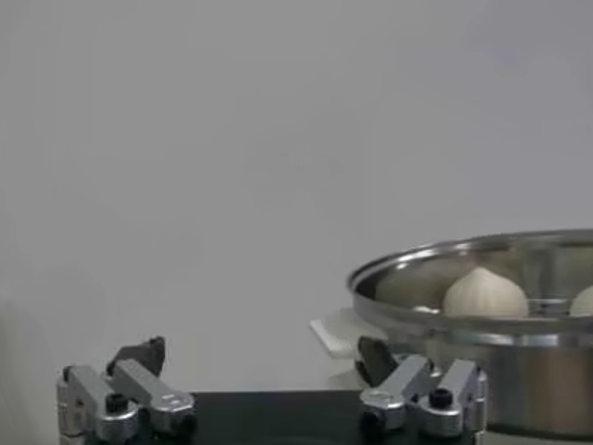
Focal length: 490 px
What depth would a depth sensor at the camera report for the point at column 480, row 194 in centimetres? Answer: It's about 70.6 cm away.
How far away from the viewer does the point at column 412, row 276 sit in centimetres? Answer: Approximately 51.3 cm.
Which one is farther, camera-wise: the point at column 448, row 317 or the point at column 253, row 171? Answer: That's the point at column 253, row 171.
